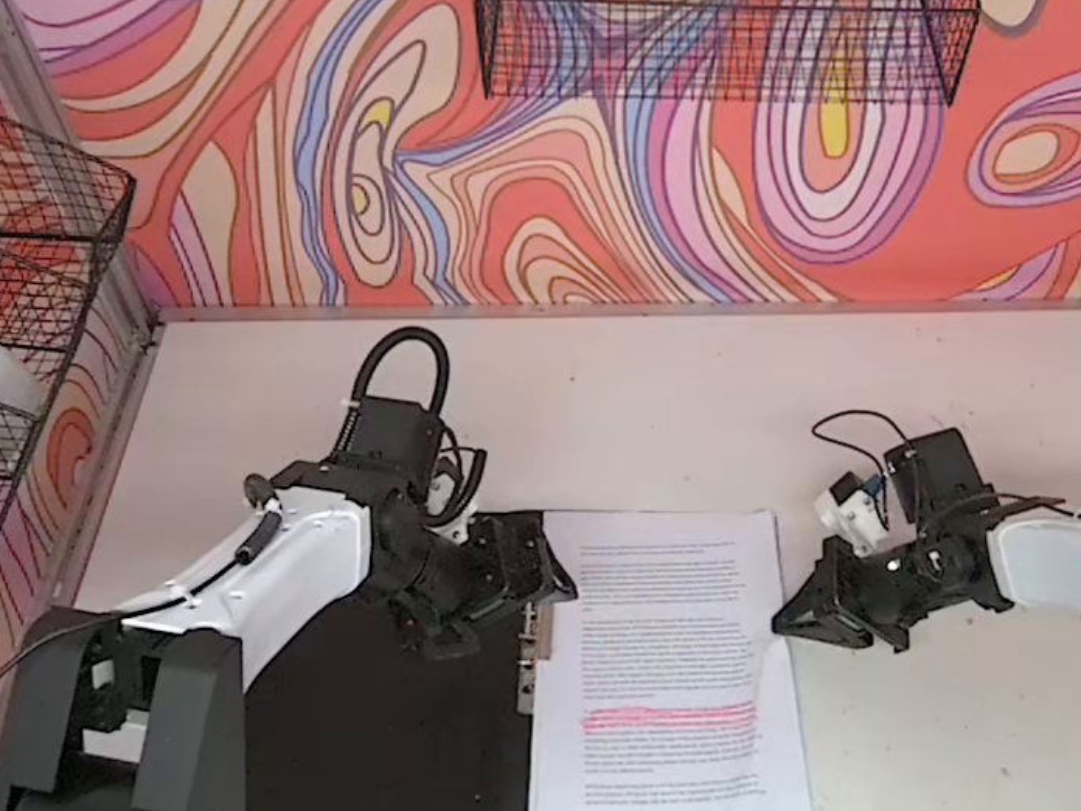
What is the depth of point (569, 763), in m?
0.902
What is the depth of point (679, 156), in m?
1.144
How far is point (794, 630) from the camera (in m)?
0.949
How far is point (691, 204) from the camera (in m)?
1.189
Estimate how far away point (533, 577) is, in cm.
83.3
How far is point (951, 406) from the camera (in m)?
1.161
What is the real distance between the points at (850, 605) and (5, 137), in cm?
72.5
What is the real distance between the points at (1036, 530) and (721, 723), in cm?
32.6
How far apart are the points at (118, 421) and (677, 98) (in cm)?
67.0
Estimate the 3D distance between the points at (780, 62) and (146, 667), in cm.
79.7
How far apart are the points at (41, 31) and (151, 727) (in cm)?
78.6
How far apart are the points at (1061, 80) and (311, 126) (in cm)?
71.8
